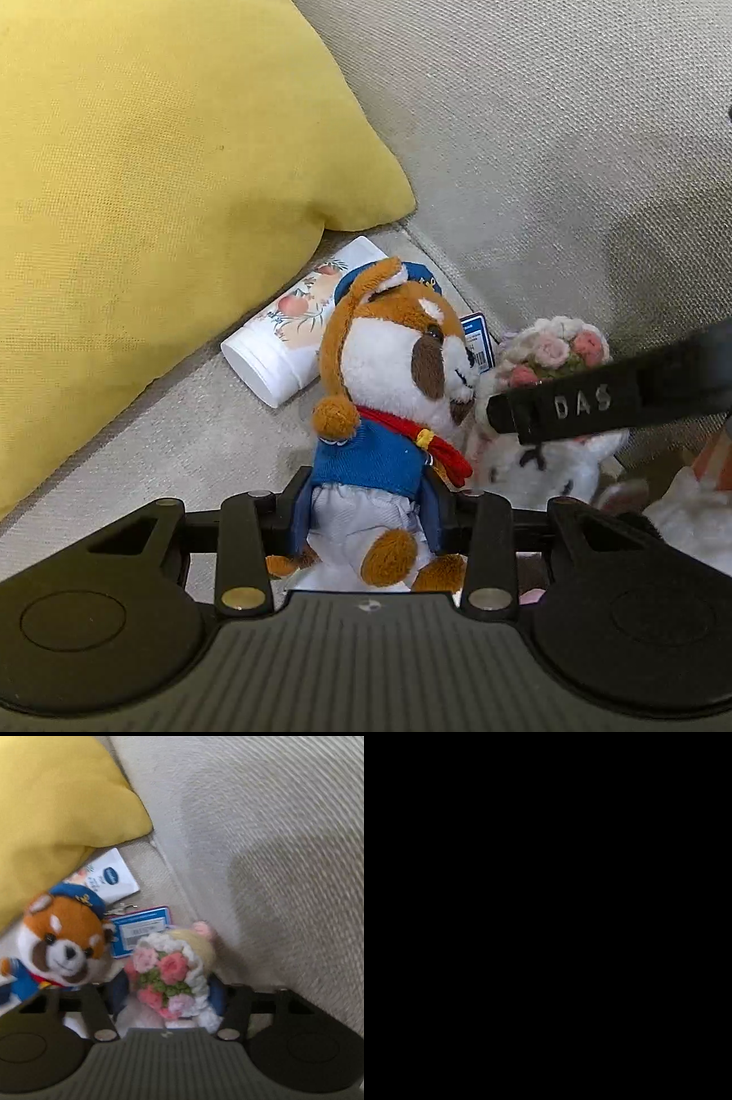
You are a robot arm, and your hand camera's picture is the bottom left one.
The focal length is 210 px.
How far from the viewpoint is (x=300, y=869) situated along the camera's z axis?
0.219 ft

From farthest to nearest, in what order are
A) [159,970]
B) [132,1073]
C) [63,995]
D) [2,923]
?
[2,923], [159,970], [63,995], [132,1073]

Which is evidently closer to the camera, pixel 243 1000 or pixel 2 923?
pixel 243 1000

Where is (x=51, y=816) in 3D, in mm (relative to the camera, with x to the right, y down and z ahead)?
(-111, -90, 141)

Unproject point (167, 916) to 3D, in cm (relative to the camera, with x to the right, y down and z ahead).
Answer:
(-1.2, -0.1, 17.9)

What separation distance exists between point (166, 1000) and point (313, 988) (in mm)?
80

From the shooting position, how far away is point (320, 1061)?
40 mm

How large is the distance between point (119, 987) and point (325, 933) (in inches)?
3.89

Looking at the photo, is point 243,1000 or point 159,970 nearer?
point 243,1000

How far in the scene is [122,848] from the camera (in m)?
0.198

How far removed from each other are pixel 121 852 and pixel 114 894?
0.046 meters

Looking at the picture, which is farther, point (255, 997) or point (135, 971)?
point (135, 971)

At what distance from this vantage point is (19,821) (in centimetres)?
12.8

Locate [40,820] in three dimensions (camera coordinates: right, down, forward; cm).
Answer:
(-12.0, -8.6, 13.7)

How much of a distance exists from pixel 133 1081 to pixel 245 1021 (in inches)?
1.73

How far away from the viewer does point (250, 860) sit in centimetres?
9.0

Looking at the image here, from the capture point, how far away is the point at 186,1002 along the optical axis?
111 mm

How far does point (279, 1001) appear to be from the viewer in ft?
0.255

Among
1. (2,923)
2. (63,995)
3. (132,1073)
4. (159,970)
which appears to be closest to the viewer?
(132,1073)

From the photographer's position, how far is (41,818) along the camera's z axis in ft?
0.448

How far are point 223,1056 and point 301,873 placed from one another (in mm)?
65

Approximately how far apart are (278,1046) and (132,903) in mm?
166

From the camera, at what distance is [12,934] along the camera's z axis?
7.47 inches
